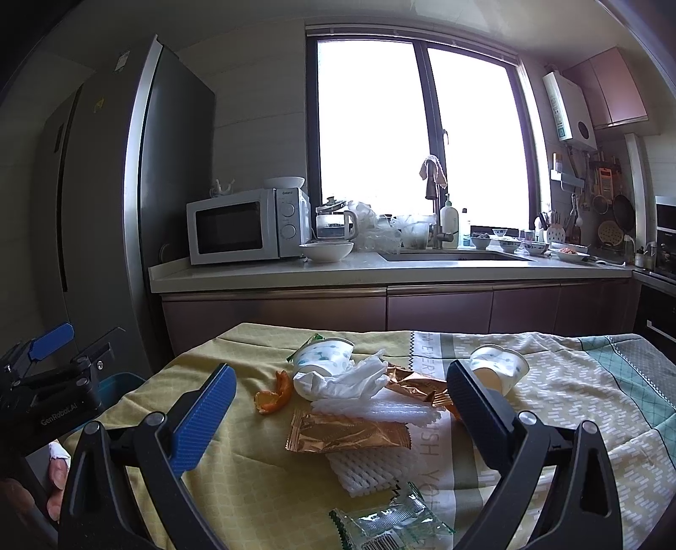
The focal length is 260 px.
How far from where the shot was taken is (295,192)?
2.730 ft

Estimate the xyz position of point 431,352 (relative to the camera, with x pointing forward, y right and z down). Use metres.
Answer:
(0.392, 0.147, 0.095)

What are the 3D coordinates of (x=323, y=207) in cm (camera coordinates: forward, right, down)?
(113.6, -7.7, -38.7)

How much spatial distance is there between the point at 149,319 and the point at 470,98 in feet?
6.496

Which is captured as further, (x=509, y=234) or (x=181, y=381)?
(x=509, y=234)

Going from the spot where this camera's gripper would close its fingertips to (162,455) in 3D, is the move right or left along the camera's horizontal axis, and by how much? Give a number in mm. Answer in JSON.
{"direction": "left", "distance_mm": 48}

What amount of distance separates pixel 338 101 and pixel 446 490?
1.582m

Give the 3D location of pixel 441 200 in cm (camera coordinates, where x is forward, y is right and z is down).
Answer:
(115.9, 50.3, -45.6)

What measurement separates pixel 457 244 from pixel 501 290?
52.4cm

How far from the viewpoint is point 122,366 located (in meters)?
0.678

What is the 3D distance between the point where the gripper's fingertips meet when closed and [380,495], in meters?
0.135

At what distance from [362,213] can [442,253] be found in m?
0.413

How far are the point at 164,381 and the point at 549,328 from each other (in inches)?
44.04

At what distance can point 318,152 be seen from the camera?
1.217 m

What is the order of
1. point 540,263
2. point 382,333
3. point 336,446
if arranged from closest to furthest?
point 336,446 < point 382,333 < point 540,263

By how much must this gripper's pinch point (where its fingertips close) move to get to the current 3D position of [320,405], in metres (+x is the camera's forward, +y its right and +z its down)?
(0.106, -0.020, 0.072)

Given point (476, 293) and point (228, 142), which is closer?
point (476, 293)

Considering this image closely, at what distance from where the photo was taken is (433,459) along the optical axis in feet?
0.640

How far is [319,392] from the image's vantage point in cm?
22.6

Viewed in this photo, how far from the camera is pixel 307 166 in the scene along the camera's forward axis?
1.145 m

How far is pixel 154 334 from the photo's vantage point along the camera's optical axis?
0.718 m

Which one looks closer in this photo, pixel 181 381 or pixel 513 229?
pixel 181 381

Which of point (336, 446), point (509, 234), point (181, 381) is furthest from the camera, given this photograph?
point (509, 234)

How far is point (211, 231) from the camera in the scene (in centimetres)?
86.4

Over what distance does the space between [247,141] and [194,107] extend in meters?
0.346

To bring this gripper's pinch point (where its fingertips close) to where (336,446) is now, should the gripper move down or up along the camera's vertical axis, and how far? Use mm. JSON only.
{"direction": "down", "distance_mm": 97}

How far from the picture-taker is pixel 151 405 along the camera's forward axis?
253mm
